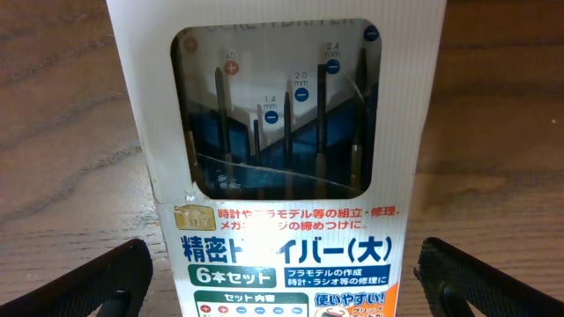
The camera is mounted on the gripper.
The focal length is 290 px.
Before approaching the screwdriver box at <280, 84>, the arm must first move 0 mm to the right and 55 mm up.
The approach depth from the fingertips to the screwdriver box at <280, 84> is about 14 mm.
